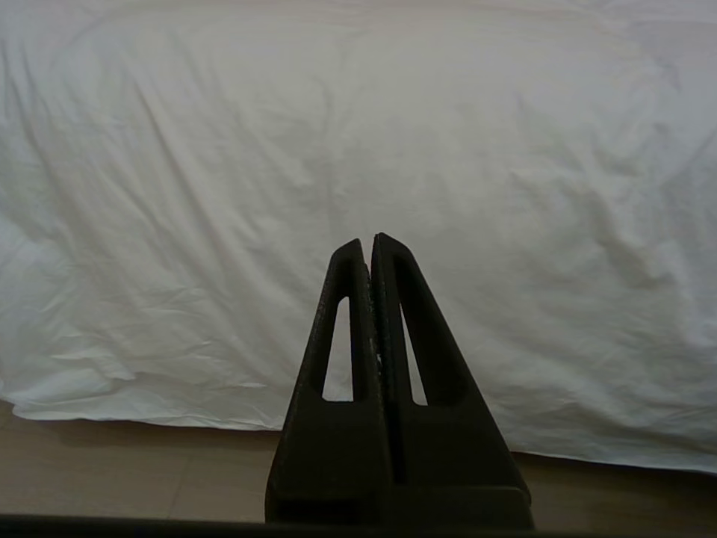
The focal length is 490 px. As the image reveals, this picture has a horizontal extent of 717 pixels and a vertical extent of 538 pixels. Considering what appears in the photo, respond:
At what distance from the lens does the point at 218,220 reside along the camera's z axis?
47.4 centimetres

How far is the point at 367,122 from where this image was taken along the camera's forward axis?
466 mm

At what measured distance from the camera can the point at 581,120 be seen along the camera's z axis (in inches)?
17.99

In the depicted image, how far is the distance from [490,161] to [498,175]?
0.02 meters

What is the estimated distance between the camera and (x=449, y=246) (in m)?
0.47

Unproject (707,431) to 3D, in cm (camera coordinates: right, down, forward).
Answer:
(36.1, 16.9, 52.6)

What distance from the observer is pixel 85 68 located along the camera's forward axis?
1.566ft

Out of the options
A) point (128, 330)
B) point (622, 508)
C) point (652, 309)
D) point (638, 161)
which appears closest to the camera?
point (638, 161)

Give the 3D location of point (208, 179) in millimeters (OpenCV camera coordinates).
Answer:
(-147, -88, 472)

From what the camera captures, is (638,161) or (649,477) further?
(649,477)

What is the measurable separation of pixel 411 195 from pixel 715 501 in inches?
23.89

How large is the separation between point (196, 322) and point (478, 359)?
0.988 feet

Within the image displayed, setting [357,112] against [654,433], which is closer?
[357,112]

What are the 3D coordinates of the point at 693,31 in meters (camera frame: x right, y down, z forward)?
(0.373, -0.265, 0.571)

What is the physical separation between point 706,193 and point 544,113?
0.16m

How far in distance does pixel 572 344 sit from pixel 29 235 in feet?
1.95

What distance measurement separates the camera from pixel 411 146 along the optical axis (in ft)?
1.52

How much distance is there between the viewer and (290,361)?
0.53 meters

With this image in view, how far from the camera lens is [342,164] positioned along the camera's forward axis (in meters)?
0.47

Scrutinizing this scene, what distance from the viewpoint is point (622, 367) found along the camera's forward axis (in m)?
0.51

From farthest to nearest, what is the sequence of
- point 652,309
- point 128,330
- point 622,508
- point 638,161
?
1. point 622,508
2. point 128,330
3. point 652,309
4. point 638,161

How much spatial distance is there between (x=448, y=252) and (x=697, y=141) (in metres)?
0.23
